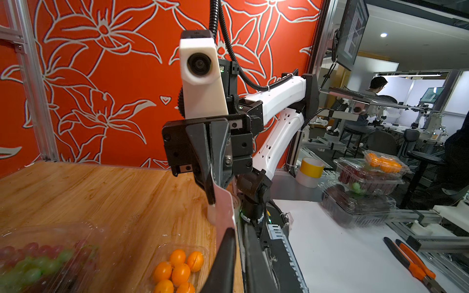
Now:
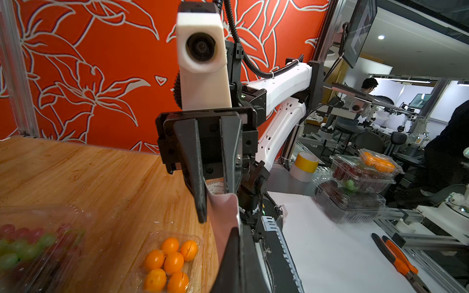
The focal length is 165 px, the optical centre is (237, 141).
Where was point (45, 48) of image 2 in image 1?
[63, 81]
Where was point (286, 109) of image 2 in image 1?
[284, 119]
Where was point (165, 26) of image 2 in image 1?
[167, 50]
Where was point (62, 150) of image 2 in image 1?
[79, 171]
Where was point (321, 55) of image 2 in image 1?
[316, 62]
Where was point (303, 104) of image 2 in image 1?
[301, 114]
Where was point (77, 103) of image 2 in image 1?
[91, 127]
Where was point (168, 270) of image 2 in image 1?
[175, 281]
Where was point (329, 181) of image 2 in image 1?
[335, 186]
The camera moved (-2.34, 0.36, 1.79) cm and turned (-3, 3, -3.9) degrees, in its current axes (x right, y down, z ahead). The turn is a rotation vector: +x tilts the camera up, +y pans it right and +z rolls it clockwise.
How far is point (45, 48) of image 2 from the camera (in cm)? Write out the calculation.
Same point in image 1: (63, 81)
Lens distortion: small, but non-square pixels can throw off triangulation
Depth ≈ 54.0 cm
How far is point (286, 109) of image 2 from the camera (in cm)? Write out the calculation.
Same point in image 1: (284, 119)
Lens distortion: small
With the camera's turn undone = (284, 119) rotated by (3, -3, 3.9) degrees = (277, 113)
Parallax in x = 277 - 286 = -9 px, too small to triangulate
Depth ≈ 43.2 cm
